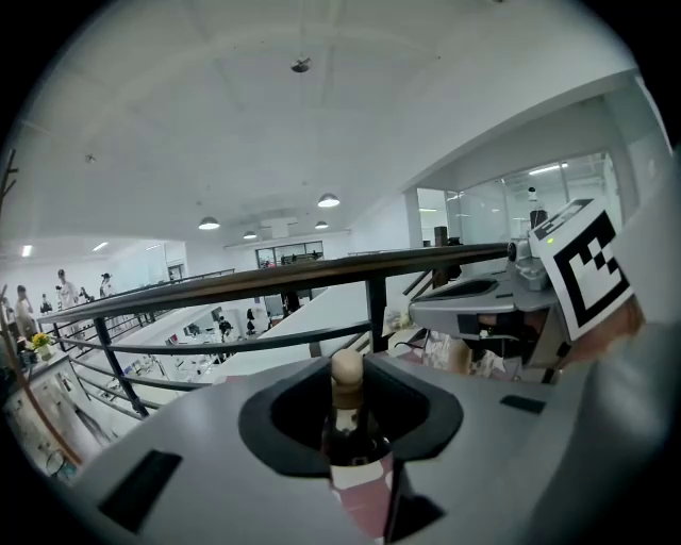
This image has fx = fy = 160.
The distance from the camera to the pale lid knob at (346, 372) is 9.6 cm.
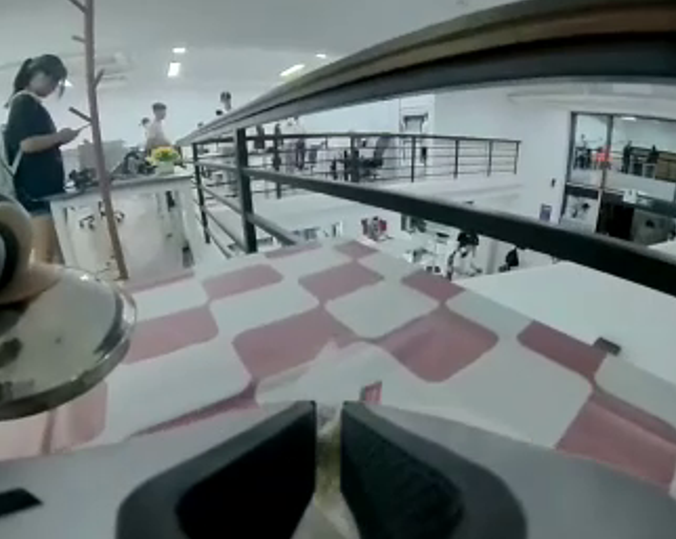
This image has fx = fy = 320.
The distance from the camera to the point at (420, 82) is 36.5 cm.
